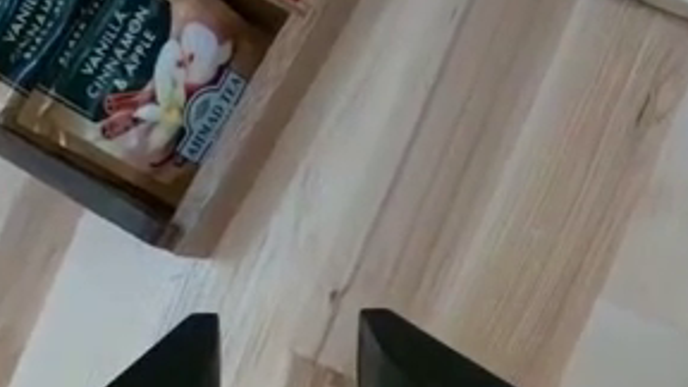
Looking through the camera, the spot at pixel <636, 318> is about 0.27 m away.
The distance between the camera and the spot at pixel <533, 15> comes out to 0.28 m.
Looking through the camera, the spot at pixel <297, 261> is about 0.27 m away.
